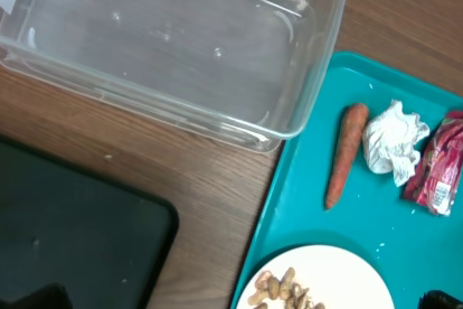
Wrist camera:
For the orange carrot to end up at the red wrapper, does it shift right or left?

right

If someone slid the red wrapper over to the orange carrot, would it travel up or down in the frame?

up

